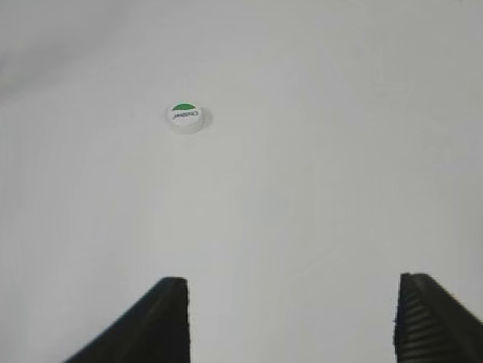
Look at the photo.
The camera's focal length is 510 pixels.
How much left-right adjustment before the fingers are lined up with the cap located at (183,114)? That's 4.0 in left.
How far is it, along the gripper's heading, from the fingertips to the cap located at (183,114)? I'd say 15.4 in.
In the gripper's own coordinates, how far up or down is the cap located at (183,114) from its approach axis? Move the gripper 2.1 in down.
